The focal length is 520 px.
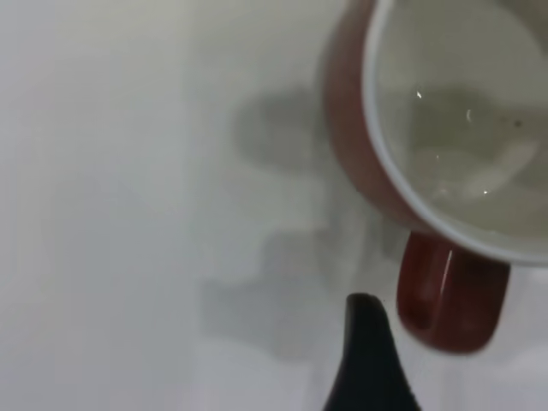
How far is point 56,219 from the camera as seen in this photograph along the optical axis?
17.1cm

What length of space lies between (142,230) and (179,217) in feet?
0.042

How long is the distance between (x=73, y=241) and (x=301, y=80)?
90mm

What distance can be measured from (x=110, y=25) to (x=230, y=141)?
5.1 cm

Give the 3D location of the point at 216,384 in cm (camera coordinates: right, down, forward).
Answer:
(-2.2, 5.9, 18.0)

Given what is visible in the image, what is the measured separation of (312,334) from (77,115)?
10.4cm

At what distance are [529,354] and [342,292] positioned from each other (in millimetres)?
68

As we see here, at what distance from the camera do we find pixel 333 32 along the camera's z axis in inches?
6.49

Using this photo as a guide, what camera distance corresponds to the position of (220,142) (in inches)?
6.65

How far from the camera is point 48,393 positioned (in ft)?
0.584

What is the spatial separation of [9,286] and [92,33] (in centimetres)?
8.6

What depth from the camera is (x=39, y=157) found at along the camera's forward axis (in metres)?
0.168

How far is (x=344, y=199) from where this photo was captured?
172 millimetres

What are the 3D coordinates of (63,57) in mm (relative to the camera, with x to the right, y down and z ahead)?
(-67, -48, 164)

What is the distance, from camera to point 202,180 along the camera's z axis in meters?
0.170

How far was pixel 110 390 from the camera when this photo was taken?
7.04 inches

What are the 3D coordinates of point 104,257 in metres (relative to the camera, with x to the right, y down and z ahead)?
(-0.058, 0.015, 0.173)

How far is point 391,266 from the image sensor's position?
0.577 ft
